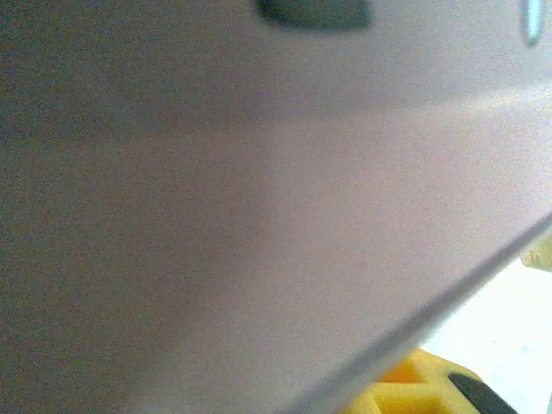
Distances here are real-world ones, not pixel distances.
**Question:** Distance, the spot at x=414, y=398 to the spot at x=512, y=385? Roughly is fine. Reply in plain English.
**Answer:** The estimated distance from the spot at x=512, y=385 to the spot at x=414, y=398 is 361 millimeters.

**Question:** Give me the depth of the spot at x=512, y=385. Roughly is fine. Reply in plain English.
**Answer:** The spot at x=512, y=385 appears at a camera distance of 319 millimeters.

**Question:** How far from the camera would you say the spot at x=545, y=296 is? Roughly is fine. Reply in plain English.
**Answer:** From the viewpoint of this photo, the spot at x=545, y=296 is 341 millimeters away.

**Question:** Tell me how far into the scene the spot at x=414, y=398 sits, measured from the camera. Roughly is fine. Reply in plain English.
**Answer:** The distance from the camera to the spot at x=414, y=398 comes out to 56 millimeters.

